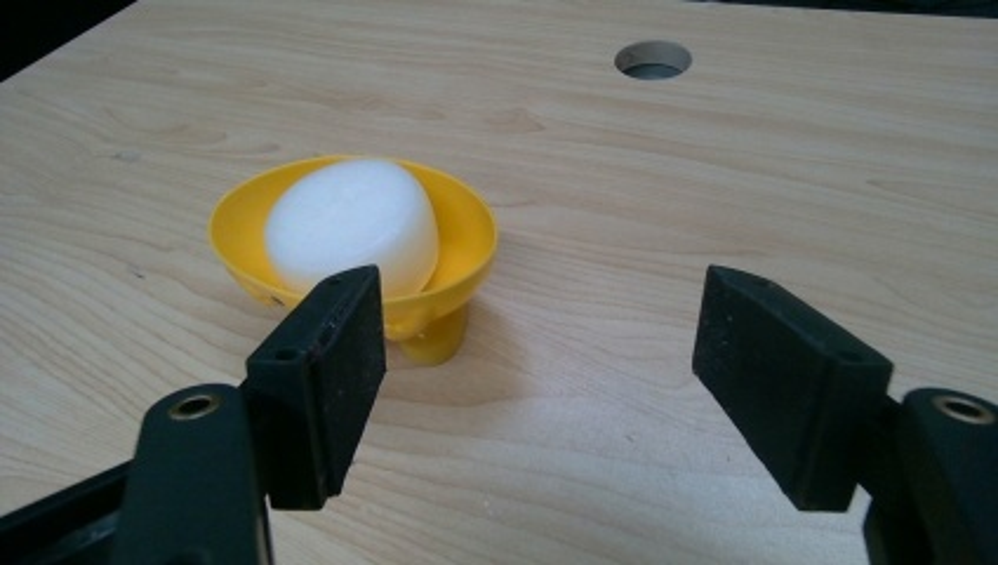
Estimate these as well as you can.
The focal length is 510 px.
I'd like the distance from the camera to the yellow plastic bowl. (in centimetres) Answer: 19 cm.
